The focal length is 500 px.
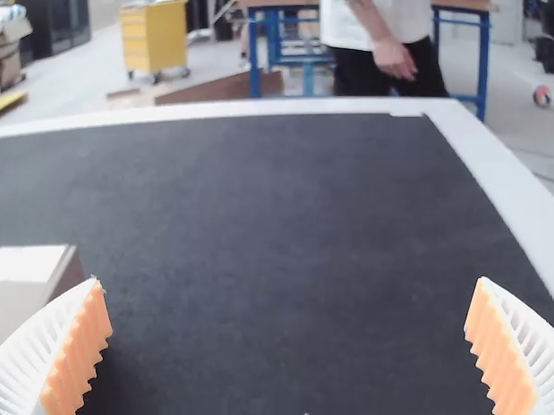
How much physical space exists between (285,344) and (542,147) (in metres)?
3.278

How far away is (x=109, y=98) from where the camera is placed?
423.8 cm

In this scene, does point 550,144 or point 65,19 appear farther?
point 65,19

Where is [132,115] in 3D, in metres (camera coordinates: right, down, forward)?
(-0.321, -0.204, 1.036)

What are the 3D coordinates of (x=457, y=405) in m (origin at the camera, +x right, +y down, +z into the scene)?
(0.131, 0.143, 0.309)

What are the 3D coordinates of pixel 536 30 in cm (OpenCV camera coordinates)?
(457.5, -317.0, 700.4)

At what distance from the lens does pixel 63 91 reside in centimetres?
494.5

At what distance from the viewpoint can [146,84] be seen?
15.684 ft

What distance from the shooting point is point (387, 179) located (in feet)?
2.185

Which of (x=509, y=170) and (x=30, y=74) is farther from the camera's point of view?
(x=30, y=74)

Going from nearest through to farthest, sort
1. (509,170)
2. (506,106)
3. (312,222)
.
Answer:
(312,222) < (509,170) < (506,106)

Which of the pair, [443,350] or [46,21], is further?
[46,21]

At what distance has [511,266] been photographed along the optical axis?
0.459 meters

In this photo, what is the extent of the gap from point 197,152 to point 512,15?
8.129 metres

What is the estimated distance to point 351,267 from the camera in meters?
0.480

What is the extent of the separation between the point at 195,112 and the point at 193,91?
2041 millimetres

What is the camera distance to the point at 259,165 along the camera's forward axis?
2.382ft

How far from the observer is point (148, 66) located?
4.643 m

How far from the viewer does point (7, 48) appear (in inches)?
210.36

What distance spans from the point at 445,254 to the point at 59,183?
1.882ft

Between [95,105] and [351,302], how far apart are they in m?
4.281

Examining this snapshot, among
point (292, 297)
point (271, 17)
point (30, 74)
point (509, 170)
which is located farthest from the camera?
point (30, 74)

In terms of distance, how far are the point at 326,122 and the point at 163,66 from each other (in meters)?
4.245
